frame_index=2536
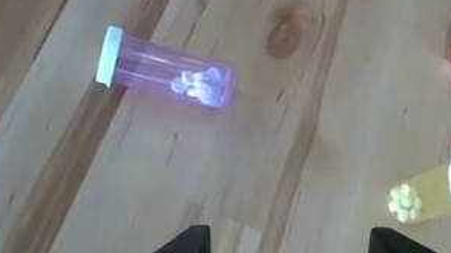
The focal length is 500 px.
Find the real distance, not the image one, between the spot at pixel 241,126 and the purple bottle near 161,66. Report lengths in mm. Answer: Around 50 millimetres.
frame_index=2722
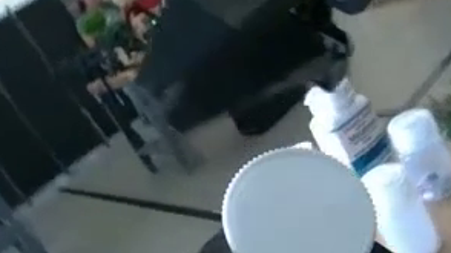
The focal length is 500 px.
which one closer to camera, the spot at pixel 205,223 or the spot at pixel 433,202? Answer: The spot at pixel 433,202.
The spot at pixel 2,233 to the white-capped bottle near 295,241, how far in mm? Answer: Around 3266 millimetres.
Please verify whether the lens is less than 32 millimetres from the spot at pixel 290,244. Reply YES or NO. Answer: NO.
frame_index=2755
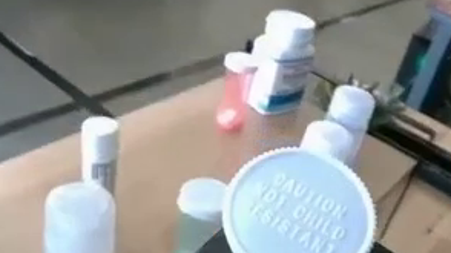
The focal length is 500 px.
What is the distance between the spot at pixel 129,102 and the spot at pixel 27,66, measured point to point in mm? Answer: Around 545 millimetres.
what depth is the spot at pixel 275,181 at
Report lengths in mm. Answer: Around 87 millimetres.
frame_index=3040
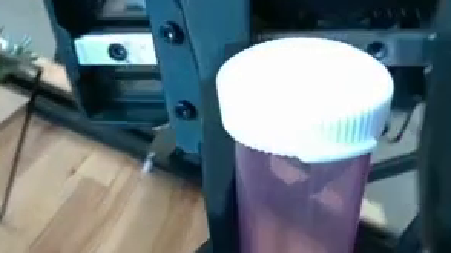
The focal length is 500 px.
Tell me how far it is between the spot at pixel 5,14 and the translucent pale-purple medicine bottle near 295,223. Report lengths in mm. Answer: Around 3382 millimetres.
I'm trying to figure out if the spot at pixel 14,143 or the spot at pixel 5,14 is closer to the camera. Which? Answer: The spot at pixel 14,143.
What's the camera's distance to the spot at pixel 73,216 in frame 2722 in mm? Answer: Around 4297 millimetres.
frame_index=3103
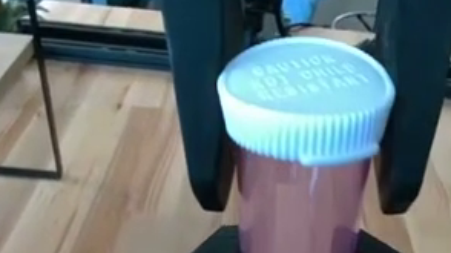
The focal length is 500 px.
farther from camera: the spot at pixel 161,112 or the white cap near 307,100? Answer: The spot at pixel 161,112.
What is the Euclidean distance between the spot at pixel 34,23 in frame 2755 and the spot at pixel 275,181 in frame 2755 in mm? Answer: Around 3004 millimetres.
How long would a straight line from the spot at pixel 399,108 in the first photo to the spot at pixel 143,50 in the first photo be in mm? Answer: Around 149 millimetres.
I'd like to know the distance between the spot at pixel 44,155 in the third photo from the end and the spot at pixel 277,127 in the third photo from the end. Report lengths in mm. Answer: Around 192 millimetres.
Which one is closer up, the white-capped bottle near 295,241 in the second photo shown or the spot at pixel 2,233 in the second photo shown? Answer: The white-capped bottle near 295,241 in the second photo shown.
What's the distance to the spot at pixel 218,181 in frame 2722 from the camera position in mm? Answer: Around 3345 millimetres.
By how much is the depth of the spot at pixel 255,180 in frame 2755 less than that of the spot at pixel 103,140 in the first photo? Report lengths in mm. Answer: 151 millimetres.
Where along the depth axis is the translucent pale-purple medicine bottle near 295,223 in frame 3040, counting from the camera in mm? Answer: Around 80 millimetres.
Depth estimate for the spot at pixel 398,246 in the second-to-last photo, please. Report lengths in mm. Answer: Around 743 millimetres.
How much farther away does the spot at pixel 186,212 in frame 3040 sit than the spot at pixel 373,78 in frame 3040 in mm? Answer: Around 586 millimetres.
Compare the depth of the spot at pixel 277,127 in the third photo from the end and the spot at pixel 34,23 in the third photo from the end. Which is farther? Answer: The spot at pixel 34,23 in the third photo from the end.
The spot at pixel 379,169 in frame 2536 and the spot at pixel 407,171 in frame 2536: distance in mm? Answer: Around 18 millimetres.
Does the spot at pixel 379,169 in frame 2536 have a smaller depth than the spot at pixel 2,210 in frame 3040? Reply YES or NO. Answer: YES.
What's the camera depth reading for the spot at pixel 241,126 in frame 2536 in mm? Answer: Around 258 millimetres.
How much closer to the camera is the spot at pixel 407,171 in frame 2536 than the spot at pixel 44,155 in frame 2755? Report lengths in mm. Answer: 81 millimetres.
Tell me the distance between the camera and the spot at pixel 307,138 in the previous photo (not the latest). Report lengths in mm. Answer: Around 73 millimetres.
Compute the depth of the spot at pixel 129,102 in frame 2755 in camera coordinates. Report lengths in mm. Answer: Around 2297 millimetres.
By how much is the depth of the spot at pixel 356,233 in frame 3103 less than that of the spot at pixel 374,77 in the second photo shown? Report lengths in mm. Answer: 3362 millimetres.
